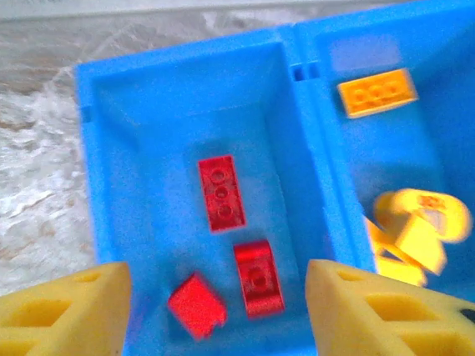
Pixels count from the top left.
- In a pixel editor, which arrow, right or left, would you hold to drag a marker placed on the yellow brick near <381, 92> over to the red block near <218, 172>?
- left
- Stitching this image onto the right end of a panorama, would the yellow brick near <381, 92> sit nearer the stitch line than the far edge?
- no
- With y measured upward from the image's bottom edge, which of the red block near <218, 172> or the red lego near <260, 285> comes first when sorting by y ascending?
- the red lego
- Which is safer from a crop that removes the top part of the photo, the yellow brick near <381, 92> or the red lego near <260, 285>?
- the red lego
